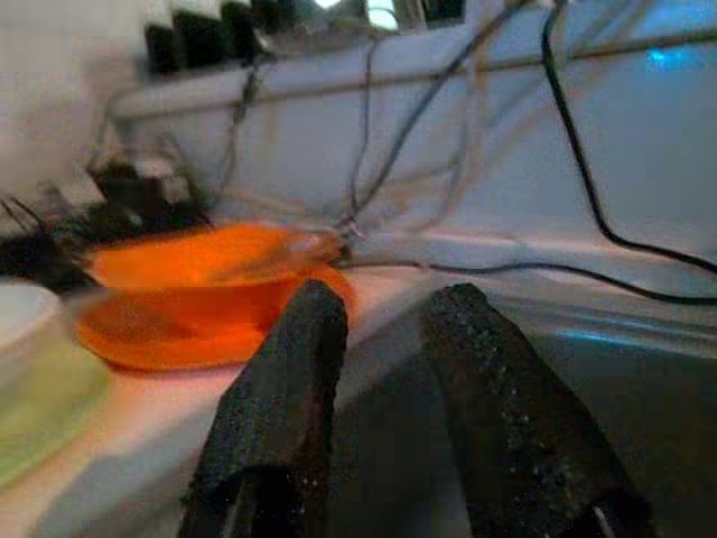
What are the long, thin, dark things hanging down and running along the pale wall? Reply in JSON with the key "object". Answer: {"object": "cables"}
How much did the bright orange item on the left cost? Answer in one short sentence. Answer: The photo can't tell me what it cost.
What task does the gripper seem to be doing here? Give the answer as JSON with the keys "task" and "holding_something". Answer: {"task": "unclear, perhaps moving around a countertop with dishes on it", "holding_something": false}
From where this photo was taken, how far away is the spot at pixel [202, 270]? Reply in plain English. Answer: The range from the camera to the spot at pixel [202, 270] is 40.8cm.
